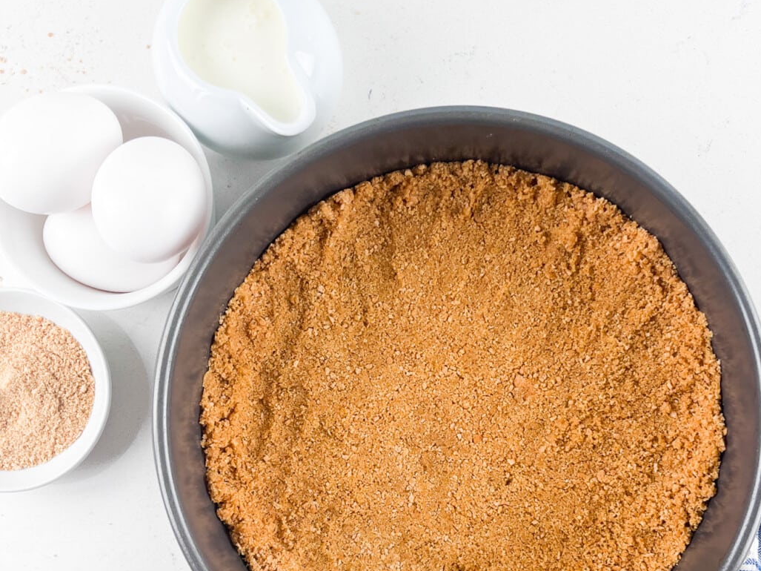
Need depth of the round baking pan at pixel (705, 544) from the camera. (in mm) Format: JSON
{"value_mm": 441}
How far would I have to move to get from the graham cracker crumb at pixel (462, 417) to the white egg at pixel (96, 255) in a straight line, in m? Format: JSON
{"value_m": 0.166}
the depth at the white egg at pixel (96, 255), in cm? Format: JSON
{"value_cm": 45.3}
